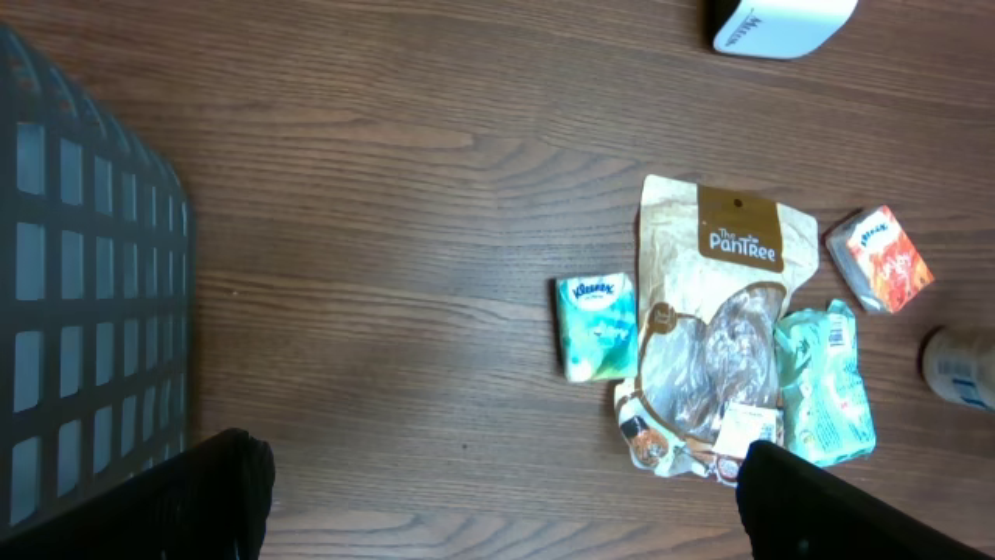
Based on the photo, the length of the teal packet seen at (830, 436) is estimated at 0.12 m.
